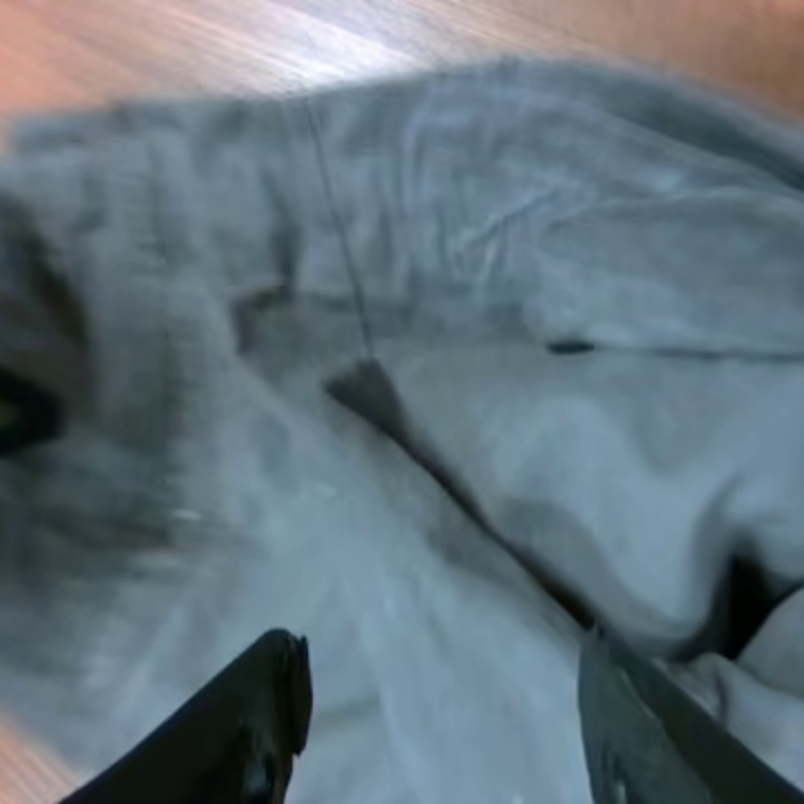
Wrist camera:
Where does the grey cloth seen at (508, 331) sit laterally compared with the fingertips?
right: 2.0 cm
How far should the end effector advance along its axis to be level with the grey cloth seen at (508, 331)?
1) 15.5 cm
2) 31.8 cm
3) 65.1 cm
1
